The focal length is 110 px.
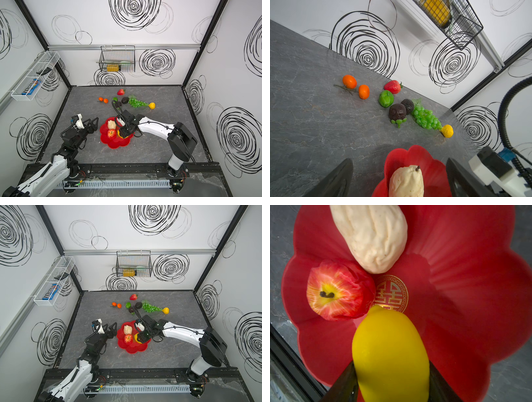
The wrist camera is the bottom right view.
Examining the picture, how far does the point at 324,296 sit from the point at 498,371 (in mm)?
210

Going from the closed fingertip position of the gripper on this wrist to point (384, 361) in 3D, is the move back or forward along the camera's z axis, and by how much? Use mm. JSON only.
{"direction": "back", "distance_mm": 24}

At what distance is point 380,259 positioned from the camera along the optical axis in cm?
10.1

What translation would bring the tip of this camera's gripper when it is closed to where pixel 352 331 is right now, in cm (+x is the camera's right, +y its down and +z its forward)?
(-6.6, -0.8, 7.3)

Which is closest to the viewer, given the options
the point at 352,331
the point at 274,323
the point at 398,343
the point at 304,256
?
the point at 398,343

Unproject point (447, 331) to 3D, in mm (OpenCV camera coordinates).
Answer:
(52, 30, 134)

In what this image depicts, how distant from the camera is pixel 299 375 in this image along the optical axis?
0.199 m

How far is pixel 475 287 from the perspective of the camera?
11.5cm

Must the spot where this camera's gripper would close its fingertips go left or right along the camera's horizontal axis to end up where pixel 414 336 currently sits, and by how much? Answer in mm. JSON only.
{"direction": "right", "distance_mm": 20}

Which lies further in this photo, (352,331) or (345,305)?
(352,331)

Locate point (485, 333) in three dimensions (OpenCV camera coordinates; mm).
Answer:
(76, 26, 108)

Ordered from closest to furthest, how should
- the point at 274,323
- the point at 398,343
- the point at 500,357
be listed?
the point at 398,343, the point at 500,357, the point at 274,323

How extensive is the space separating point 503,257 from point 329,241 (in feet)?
0.601

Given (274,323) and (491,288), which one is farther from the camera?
(274,323)

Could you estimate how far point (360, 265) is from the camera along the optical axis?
11.0cm

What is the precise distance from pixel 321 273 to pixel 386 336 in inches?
3.14

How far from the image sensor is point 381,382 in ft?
0.223

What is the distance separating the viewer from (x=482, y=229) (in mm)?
99

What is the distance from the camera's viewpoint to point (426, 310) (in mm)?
150

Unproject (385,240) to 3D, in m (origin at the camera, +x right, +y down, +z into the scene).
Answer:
(-0.013, -0.049, 0.091)

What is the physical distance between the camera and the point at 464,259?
11.6 centimetres

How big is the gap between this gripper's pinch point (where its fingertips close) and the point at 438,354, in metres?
0.069

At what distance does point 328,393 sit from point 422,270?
0.463 ft

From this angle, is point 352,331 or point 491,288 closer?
point 491,288

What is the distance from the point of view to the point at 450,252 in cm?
12.3

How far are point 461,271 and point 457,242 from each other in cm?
2.7

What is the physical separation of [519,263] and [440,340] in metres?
0.093
